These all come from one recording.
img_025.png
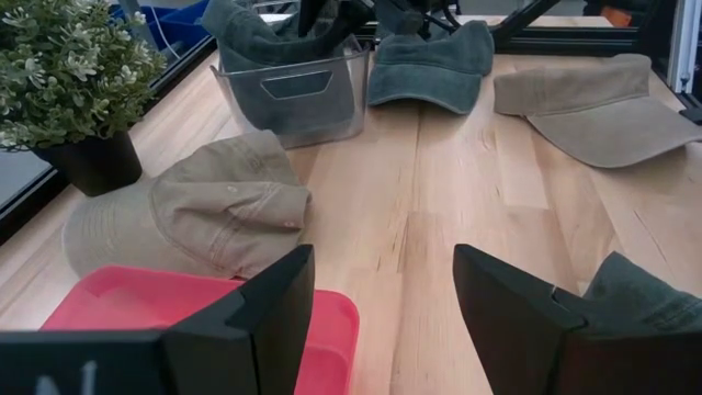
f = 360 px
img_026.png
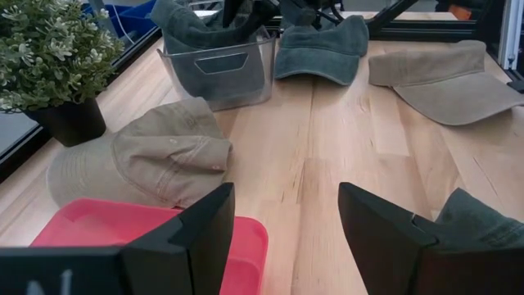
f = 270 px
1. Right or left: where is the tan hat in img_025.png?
right
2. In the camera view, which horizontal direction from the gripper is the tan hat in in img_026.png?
right
